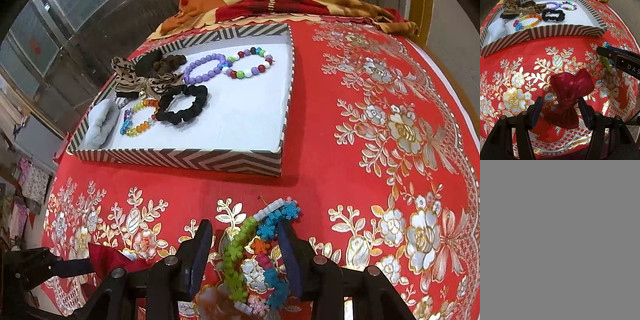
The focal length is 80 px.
please estimate depth for the red embroidered cloth at (524,55)
[A] 0.02 m
[B] 0.04 m
[C] 0.13 m
[D] 0.07 m
C
please estimate depth for the striped tray at (567,30)
[A] 0.13 m
[B] 0.07 m
[C] 0.24 m
A
please estimate depth for the spot at (522,60)
[A] 0.03 m
[B] 0.06 m
[C] 0.13 m
C
please estimate depth for the spot at (575,95)
[A] 0.11 m
[B] 0.24 m
[C] 0.05 m
[D] 0.02 m
A
please estimate depth for the spot at (527,73)
[A] 0.13 m
[B] 0.06 m
A
please estimate depth for the spot at (548,24)
[A] 0.15 m
[B] 0.07 m
A
